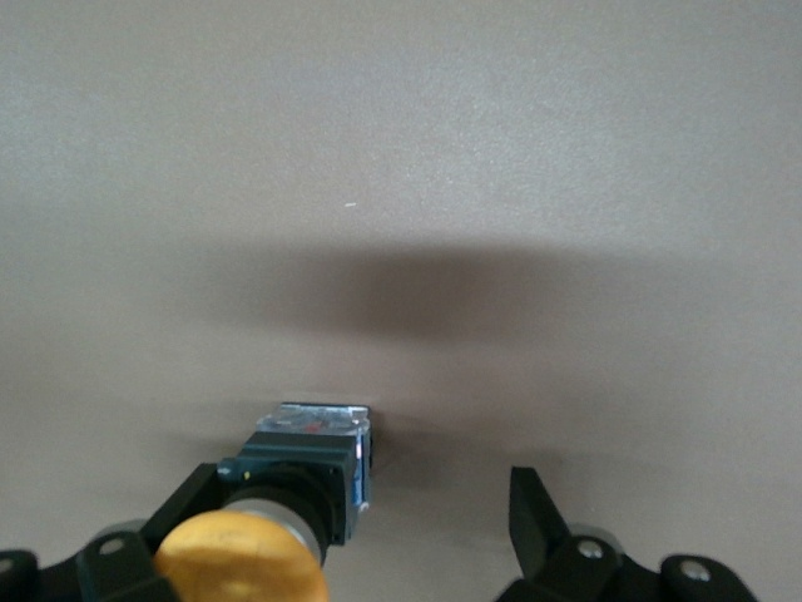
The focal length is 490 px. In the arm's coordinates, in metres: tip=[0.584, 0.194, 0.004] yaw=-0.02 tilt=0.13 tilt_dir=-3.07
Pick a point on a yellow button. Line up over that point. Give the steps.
Yellow button: pixel (239, 559)
Where the gripper would land: (372, 479)
Offset right in the image ≈ -0.015 m
Offset up in the image ≈ 0.015 m (measured parallel to the ground, though from here the point appears below the landing spot)
Image right, in the arm's axes = (cos(yaw), sin(yaw)) = (cos(-0.02), sin(-0.02)) = (1.000, -0.020)
Image up, in the arm's axes = (-sin(yaw), cos(yaw)) = (0.020, 1.000)
Move = offset right · image right + offset up · image up = -0.015 · (1.000, -0.020) + 0.015 · (0.020, 1.000) = (-0.015, 0.015) m
New position = tip + move = (0.584, 0.194) + (-0.015, 0.015) = (0.569, 0.209) m
Distance to move = √((-0.015)² + 0.015²) = 0.021 m
Lined up before moving (within 0.02 m)? 0.021 ≥ 0.02, so no
